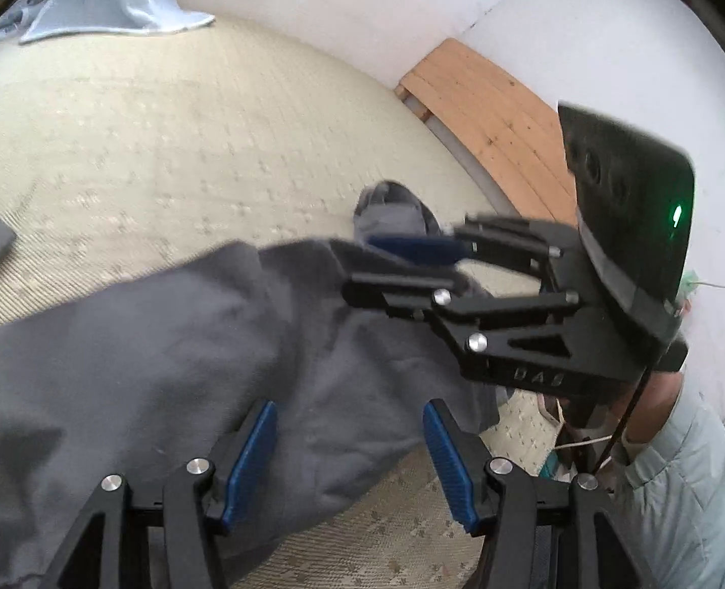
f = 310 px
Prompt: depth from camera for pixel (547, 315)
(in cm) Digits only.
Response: 11.7

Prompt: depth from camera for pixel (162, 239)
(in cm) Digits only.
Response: 17.4

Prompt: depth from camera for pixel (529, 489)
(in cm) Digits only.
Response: 6.2

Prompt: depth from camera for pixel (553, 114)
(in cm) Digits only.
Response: 85.0

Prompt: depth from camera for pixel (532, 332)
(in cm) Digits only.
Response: 10.9

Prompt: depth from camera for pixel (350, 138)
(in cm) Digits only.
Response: 49.7

